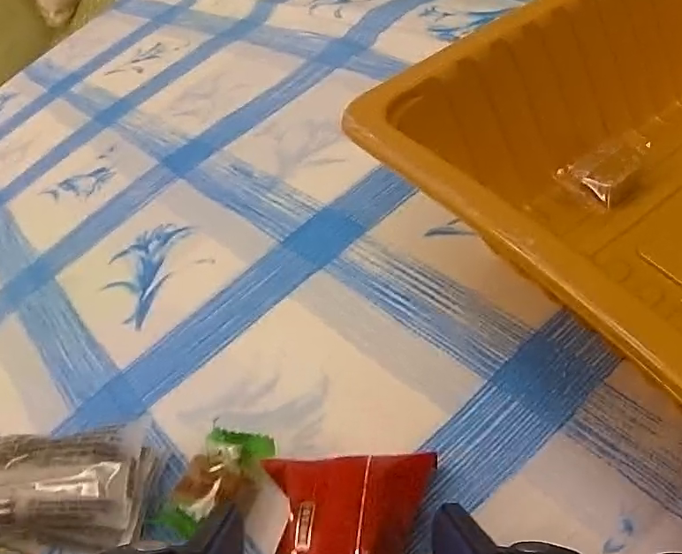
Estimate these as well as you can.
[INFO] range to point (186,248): 29.9 cm.
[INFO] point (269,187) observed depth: 31.2 cm.
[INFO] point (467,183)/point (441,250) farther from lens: Point (441,250).
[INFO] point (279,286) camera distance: 26.4 cm.
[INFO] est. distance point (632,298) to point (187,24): 47.0 cm.
